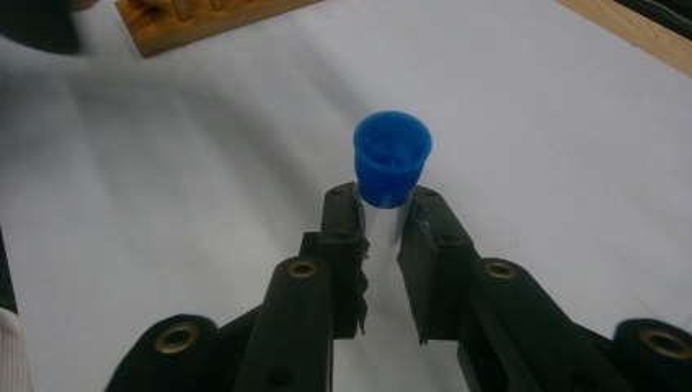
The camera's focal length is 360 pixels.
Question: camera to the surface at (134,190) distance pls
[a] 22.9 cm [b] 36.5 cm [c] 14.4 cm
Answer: [a] 22.9 cm

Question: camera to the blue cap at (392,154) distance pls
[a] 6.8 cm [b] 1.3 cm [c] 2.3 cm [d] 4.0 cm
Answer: [a] 6.8 cm

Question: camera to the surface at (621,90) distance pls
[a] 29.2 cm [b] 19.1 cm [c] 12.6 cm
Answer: [a] 29.2 cm

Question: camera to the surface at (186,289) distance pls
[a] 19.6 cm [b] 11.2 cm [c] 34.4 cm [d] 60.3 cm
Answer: [a] 19.6 cm

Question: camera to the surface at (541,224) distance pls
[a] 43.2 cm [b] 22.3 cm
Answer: [b] 22.3 cm

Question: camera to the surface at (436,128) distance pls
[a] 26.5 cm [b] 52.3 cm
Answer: [a] 26.5 cm

